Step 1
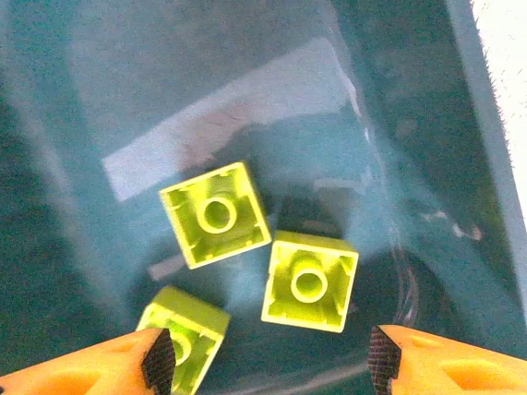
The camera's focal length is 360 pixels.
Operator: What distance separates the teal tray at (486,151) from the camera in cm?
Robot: 8.4
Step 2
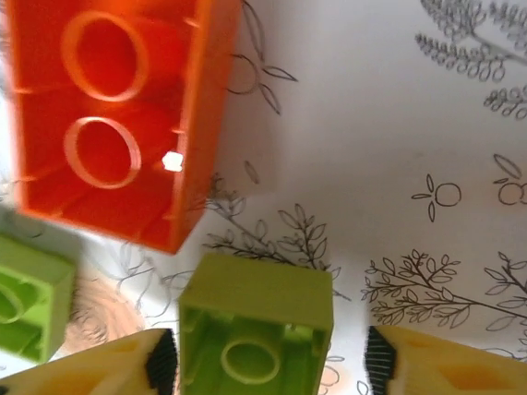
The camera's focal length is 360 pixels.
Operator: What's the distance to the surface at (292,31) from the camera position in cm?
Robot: 7.1
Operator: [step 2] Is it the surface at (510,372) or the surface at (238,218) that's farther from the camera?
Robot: surface at (238,218)
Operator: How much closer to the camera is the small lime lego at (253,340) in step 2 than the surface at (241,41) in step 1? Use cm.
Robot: 7.1
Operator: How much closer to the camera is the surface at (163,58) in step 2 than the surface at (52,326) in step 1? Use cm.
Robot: 7.9
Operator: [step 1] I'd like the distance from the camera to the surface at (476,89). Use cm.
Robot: 8.2
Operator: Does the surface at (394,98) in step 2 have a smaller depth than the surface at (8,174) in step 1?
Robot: yes
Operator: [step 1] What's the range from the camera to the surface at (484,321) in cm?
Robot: 10.7
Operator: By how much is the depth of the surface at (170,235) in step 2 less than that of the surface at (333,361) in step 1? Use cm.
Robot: 9.6
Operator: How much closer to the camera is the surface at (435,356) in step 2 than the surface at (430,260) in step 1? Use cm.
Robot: 6.5
